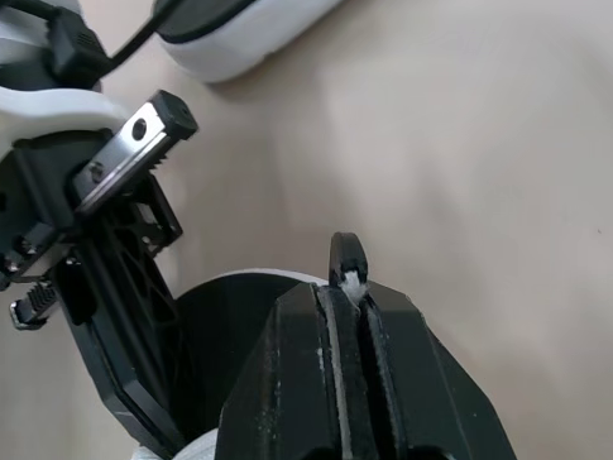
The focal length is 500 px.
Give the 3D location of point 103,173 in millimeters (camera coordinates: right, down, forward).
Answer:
(-59, -16, 142)

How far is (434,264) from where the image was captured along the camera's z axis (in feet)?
0.51

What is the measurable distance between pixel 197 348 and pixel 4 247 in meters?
0.06

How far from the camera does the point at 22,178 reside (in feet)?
0.45

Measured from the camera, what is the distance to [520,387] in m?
0.13

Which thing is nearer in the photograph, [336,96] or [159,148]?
[159,148]

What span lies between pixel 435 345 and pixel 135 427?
10.4 centimetres

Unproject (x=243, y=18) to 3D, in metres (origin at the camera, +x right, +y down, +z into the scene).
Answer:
(-0.026, -0.088, 0.207)

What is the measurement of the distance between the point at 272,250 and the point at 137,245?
5.0 cm

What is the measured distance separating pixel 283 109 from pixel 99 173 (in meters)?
0.09

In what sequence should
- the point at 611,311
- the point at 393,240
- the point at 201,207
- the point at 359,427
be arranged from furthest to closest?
the point at 201,207, the point at 393,240, the point at 611,311, the point at 359,427

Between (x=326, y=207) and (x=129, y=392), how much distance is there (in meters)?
0.09

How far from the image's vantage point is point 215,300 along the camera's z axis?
6.37 inches

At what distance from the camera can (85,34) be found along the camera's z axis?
0.17m

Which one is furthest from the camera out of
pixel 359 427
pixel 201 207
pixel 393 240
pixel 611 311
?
pixel 201 207

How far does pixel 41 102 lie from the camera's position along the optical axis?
14.5 centimetres

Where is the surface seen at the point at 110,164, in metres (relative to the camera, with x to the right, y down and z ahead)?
(-0.056, -0.019, 0.141)

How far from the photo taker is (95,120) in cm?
16.0

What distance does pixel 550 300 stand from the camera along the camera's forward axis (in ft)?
0.45

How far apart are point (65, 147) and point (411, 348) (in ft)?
0.42

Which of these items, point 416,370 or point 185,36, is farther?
point 185,36

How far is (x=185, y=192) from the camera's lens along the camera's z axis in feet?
0.72

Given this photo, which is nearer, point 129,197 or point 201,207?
point 129,197
